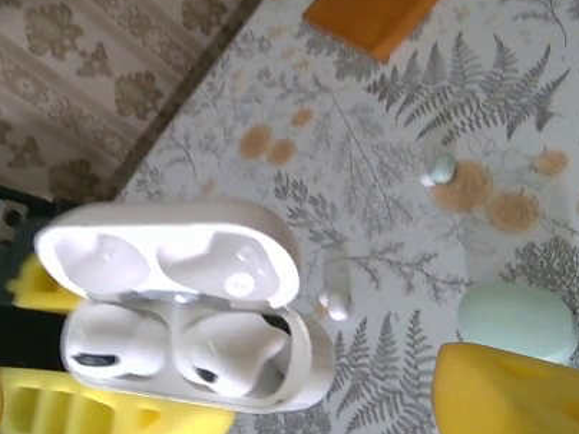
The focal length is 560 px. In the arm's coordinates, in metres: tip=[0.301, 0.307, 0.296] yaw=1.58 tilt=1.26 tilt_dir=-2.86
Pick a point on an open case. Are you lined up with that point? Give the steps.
Open case: pixel (178, 368)
Going straight down, the gripper lands at: (260, 392)
Error right in the image ≈ -0.019 m
Error up in the image ≈ 0.009 m
Image right, in the arm's axes = (cos(yaw), sin(yaw)) = (cos(1.58), sin(1.58)) = (-0.009, 1.000)
Image up, in the arm's axes = (-sin(yaw), cos(yaw)) = (-1.000, -0.009)
Move = error right × image right + error up × image up = -0.019 × (-0.009, 1.000) + 0.009 × (-1.000, -0.009) = (-0.009, -0.019) m
New position = tip + move = (0.301, 0.307) + (-0.009, -0.019) = (0.292, 0.288) m
Length of the move = √((-0.009)² + (-0.019)²) = 0.021 m
Lined up (within 0.02 m)? 0.021 ≥ 0.02, so no
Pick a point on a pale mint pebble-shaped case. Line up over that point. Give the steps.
Pale mint pebble-shaped case: pixel (518, 320)
Going straight down, the gripper lands at: (260, 392)
Error right in the image ≈ 0.006 m
Error up in the image ≈ 0.098 m
Image right, in the arm's axes = (cos(yaw), sin(yaw)) = (cos(1.58), sin(1.58)) = (-0.009, 1.000)
Image up, in the arm's axes = (-sin(yaw), cos(yaw)) = (-1.000, -0.009)
Move = error right × image right + error up × image up = 0.006 × (-0.009, 1.000) + 0.098 × (-1.000, -0.009) = (-0.098, 0.005) m
New position = tip + move = (0.301, 0.307) + (-0.098, 0.005) = (0.203, 0.312) m
Length of the move = √((-0.098)² + 0.005²) = 0.098 m
Lined up already (within 0.02 m)? 0.098 ≥ 0.02, so no
